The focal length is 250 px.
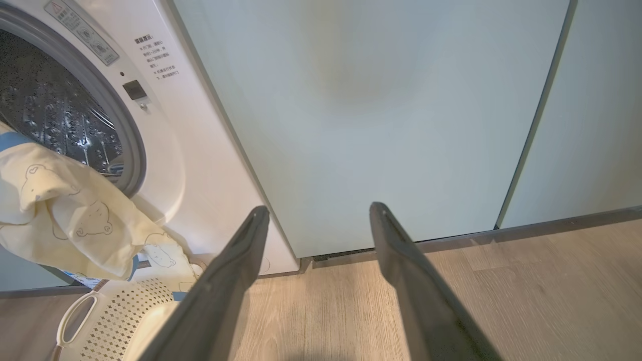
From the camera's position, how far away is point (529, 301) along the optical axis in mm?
461

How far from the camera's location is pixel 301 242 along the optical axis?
1.650 ft

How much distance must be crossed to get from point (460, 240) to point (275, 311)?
46.9 centimetres

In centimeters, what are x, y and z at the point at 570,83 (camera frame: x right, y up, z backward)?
(33.2, 13.1, -30.5)

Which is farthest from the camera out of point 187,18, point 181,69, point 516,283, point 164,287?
point 164,287

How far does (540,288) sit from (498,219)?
0.163 meters

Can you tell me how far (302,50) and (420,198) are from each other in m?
0.312

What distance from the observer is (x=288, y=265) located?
0.566 meters

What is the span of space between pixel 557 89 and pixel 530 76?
5.1 cm

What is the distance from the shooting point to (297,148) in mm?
357

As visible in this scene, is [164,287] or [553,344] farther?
[164,287]

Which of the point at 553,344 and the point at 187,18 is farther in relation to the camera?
the point at 553,344

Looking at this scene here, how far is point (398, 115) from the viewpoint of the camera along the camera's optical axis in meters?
0.328

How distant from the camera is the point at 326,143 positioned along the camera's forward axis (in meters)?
0.352

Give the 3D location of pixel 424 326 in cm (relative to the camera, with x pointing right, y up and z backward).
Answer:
(2.7, -3.8, -6.3)

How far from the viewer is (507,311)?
45.7cm

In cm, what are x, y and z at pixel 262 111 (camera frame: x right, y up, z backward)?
(-7.6, 9.2, -31.7)

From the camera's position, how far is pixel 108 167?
0.434 metres

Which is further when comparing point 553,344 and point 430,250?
point 430,250

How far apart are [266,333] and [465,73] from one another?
58.8 cm

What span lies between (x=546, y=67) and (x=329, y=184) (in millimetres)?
330

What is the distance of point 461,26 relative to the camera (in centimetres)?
26.1

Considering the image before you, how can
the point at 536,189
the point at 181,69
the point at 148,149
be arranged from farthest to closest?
the point at 536,189 → the point at 148,149 → the point at 181,69
